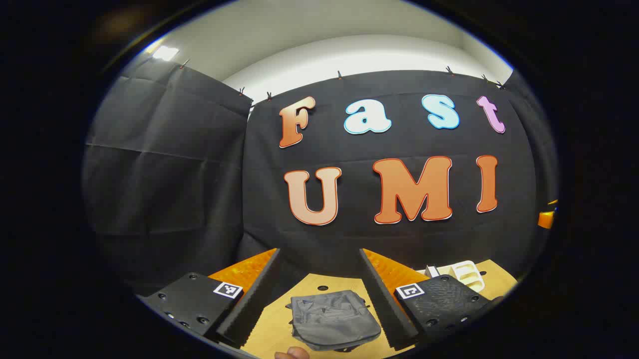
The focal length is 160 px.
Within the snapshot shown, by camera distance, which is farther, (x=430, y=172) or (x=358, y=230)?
(x=358, y=230)

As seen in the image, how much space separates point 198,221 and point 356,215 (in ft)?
2.726

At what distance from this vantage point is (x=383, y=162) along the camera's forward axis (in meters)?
0.642

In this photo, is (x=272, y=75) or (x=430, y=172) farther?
(x=272, y=75)

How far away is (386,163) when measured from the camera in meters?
0.637

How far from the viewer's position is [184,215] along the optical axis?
586 mm

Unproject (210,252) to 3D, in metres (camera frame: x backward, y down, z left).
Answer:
(-0.674, 0.457, 0.623)

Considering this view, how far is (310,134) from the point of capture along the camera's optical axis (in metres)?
0.799

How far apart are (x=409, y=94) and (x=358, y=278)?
45.49 inches

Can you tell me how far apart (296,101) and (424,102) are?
72.9 centimetres

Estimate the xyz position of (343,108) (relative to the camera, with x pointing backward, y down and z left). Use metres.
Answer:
(-0.734, -0.431, -0.127)

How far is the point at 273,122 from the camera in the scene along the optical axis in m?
0.929

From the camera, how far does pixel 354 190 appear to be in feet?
2.309

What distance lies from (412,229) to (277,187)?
0.739 m

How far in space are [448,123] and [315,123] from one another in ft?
2.251

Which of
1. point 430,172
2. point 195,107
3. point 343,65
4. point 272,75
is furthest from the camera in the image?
point 272,75

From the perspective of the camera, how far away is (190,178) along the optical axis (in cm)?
65.3

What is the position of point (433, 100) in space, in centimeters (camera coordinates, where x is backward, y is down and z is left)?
(-54.5, -46.2, -57.3)

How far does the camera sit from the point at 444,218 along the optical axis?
0.535 meters

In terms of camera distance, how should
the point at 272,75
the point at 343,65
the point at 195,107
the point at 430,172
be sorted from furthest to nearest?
the point at 272,75, the point at 343,65, the point at 195,107, the point at 430,172

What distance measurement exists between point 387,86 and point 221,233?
52.41 inches

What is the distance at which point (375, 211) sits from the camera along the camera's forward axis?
2.206 ft

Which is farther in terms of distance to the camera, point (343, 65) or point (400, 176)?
point (343, 65)
